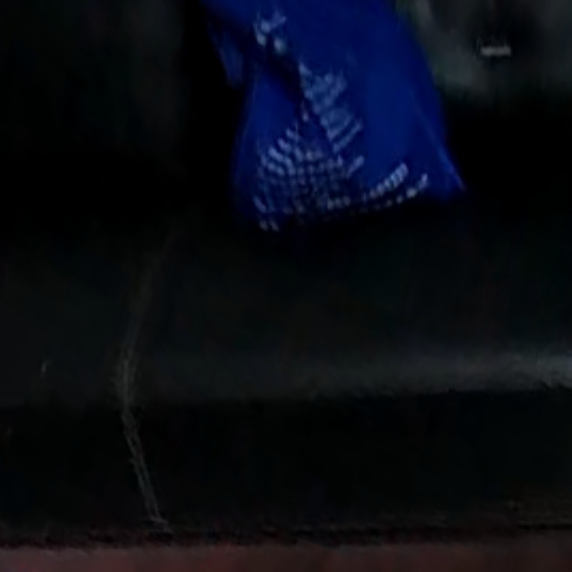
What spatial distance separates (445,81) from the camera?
1.653m

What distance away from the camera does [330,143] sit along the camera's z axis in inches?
58.31

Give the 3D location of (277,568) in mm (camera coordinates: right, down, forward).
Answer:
(-4, 120, 496)

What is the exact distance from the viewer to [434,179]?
154.4 cm

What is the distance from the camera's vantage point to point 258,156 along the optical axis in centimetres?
148.1

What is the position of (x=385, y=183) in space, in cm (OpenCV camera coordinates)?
(12.4, -12.4, 149.0)

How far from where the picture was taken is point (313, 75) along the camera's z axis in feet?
4.824

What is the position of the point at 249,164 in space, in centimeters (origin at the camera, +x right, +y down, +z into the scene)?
(-4.4, -14.6, 148.9)

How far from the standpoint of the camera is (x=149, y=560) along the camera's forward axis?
534 mm

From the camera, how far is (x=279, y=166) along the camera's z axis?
58.58 inches

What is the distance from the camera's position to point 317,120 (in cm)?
148.0

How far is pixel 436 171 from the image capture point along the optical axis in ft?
5.019
